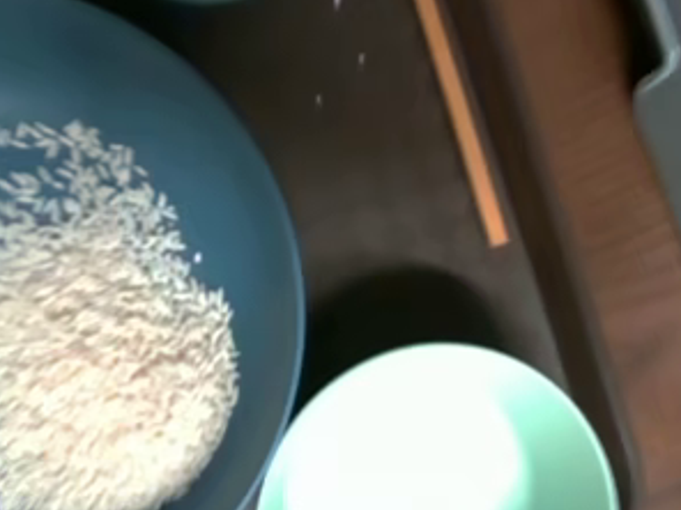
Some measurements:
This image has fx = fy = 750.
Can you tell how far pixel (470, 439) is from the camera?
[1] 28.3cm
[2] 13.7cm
1
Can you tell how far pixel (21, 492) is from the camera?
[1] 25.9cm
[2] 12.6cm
1
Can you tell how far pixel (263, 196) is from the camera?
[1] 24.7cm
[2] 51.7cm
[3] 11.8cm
1
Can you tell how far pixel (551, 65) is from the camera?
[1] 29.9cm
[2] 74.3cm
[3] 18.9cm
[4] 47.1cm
1
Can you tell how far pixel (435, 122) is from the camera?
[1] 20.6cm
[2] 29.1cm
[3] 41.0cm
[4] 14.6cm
2
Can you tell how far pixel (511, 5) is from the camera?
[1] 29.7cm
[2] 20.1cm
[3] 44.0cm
1
